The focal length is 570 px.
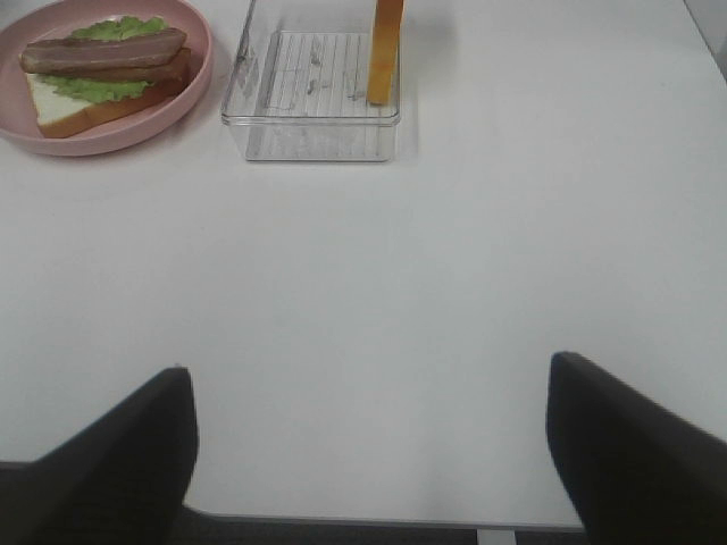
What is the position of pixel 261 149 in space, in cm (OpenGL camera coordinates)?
(-7.9, 8.0, -43.8)

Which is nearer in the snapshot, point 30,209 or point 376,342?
point 376,342

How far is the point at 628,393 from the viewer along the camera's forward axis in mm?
99

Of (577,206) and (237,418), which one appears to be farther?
(577,206)

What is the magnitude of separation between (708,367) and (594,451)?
0.970ft

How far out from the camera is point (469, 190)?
1.399ft

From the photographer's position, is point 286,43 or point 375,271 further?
point 286,43

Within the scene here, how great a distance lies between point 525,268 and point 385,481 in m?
0.17

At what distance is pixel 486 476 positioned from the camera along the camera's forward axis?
31.1cm

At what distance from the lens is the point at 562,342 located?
35.4cm

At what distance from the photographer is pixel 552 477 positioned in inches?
12.20

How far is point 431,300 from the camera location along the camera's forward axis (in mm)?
373

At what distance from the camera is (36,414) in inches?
13.28

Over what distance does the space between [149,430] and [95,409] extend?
10.96 inches

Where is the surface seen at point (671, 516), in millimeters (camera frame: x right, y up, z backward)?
(42, -36, -78)

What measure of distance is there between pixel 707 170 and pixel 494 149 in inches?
6.17

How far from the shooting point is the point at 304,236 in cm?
40.6

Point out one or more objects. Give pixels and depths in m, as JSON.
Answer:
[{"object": "sandwich", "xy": [98, 70], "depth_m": 0.461}, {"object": "plate", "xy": [115, 141], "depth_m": 0.442}]
